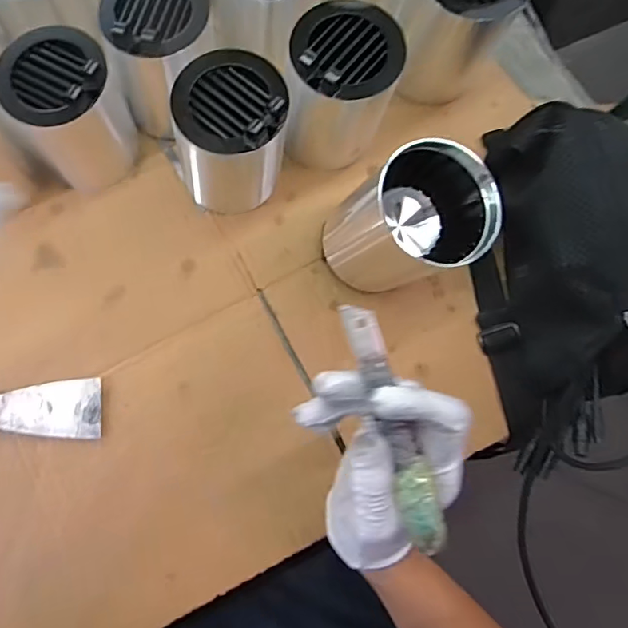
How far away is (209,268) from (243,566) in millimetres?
250

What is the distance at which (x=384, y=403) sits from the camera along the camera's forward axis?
0.280 meters

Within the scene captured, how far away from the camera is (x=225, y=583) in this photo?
40.2 cm

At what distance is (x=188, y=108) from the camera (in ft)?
1.154

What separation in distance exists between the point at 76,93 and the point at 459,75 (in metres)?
0.336

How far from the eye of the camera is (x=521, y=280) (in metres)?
0.458

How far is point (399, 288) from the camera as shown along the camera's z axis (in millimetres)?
454

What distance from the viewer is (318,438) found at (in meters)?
0.429

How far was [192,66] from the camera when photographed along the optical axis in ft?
1.160

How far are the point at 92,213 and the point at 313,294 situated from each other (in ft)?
0.713

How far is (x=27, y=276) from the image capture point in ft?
1.343

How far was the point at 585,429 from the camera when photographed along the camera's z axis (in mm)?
432

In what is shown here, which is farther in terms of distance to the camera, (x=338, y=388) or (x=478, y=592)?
(x=478, y=592)

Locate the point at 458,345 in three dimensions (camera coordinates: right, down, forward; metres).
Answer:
(0.118, 0.026, 0.457)

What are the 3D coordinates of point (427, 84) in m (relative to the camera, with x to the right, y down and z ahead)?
(0.102, -0.216, 0.484)

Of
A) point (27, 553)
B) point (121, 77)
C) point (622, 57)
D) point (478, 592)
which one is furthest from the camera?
point (622, 57)

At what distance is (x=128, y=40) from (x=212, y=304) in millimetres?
219

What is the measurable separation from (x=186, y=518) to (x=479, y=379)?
0.272 m

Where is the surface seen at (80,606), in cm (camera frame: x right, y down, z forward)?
(-18.9, 23.5, 38.3)

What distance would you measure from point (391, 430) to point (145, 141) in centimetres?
34.4

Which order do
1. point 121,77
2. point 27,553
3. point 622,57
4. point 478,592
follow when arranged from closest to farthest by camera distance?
point 27,553, point 121,77, point 478,592, point 622,57

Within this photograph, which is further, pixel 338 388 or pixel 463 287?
pixel 463 287

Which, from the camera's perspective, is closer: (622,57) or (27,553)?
(27,553)
